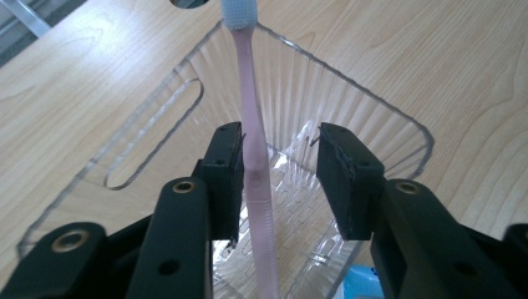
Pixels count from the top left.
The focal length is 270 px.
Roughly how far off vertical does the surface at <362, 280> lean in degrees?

82°

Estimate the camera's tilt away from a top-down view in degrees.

21°

